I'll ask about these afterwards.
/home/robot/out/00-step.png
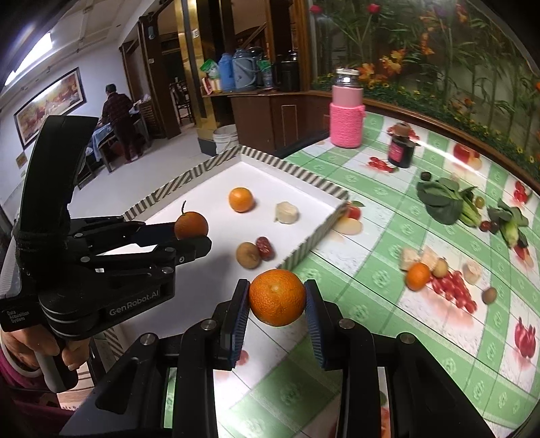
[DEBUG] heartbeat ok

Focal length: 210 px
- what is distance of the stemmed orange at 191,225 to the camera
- 168 mm
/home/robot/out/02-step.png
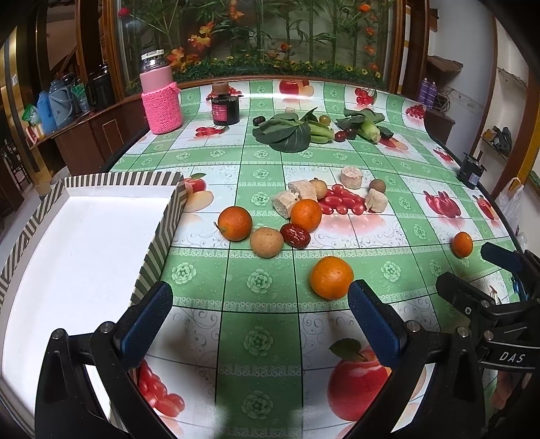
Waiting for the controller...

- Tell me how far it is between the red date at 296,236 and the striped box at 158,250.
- 119 mm
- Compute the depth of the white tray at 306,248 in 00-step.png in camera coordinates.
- 221 mm
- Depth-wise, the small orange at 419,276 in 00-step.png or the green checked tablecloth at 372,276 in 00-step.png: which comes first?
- the small orange
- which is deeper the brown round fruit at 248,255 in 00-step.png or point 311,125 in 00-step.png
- point 311,125 in 00-step.png
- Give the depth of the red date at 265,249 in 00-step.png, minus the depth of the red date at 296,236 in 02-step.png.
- 47 mm
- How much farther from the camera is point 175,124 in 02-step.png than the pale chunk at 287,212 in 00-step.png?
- 125 mm
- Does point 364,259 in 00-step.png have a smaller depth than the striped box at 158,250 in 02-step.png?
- no
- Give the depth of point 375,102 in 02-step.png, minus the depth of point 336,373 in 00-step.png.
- 302 mm
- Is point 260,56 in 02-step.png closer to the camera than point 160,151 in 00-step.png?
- yes
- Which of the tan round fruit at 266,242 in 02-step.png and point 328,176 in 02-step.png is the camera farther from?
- point 328,176 in 02-step.png
